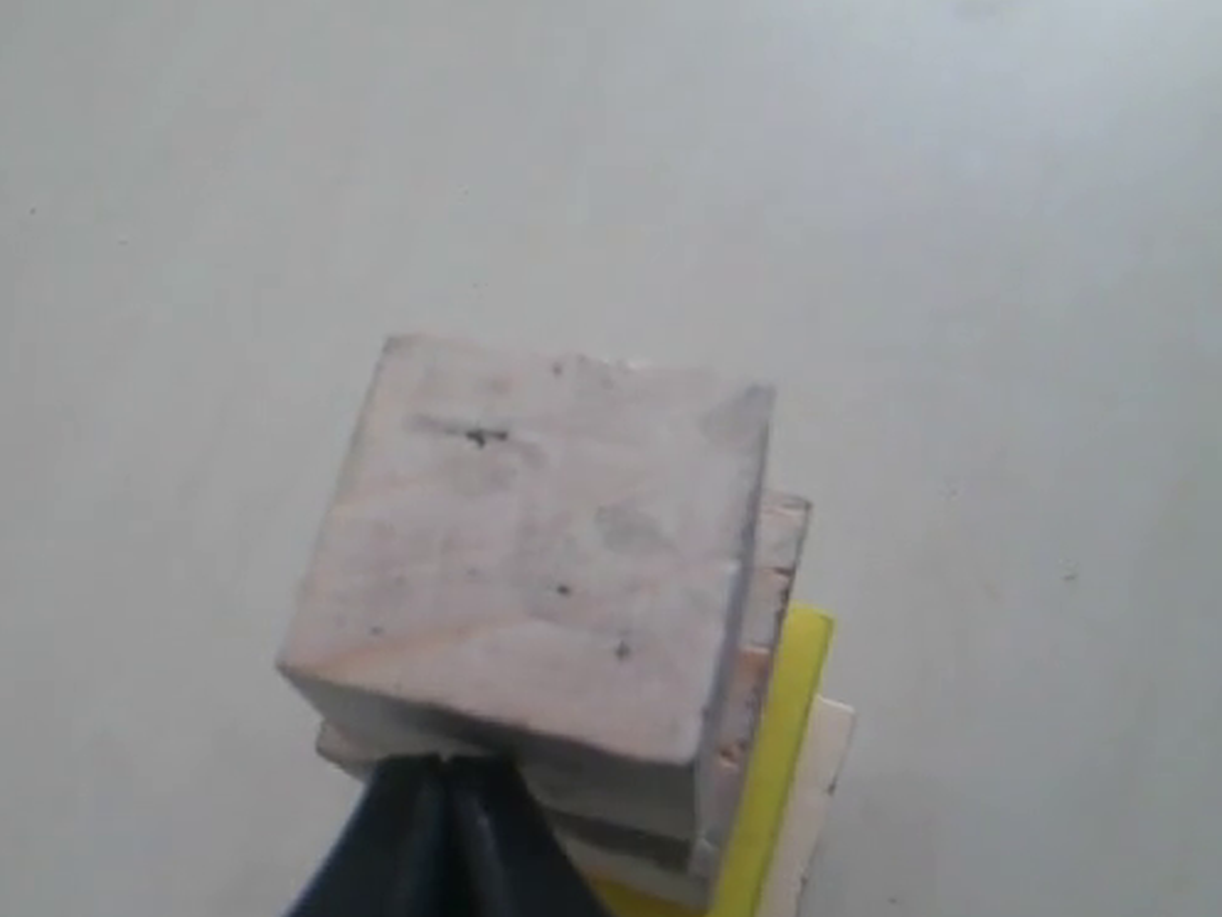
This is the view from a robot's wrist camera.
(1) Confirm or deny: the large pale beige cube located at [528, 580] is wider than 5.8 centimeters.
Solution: No.
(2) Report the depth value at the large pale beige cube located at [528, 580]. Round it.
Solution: About 11 centimeters.
